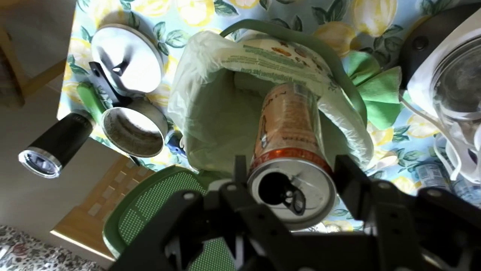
width of the dark tumbler at (56, 144)? Measure in centimetres.
9.0 centimetres

At what distance from the camera does the dark tumbler at (56, 144) appear? Measure in centimetres.
67.2 centimetres

Depth-wise, the pan at (134, 132) or the can at (287, 121): which comes first?
The can

